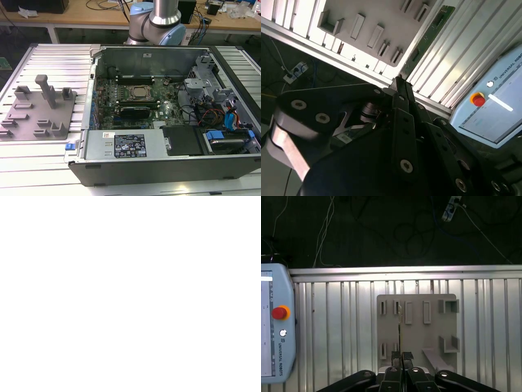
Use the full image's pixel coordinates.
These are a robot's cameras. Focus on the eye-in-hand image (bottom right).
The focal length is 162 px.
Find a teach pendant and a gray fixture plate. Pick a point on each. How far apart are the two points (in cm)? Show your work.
Teach pendant: at (275, 322), depth ~ 39.4 cm
Gray fixture plate: at (418, 337), depth ~ 41.9 cm
Gap across the image ~ 35.8 cm
Depth gap = 41.9 - 39.4 = 2.5 cm
Straight-line distance = sqrt(gap across the image**2 + depth gap**2) = sqrt(35.8**2 + 2.5**2) = 35.9 cm
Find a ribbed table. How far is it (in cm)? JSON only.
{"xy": [335, 318], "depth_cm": 42.8}
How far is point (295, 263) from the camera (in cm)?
126.4
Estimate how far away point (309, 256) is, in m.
1.26
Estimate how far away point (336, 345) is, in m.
0.43
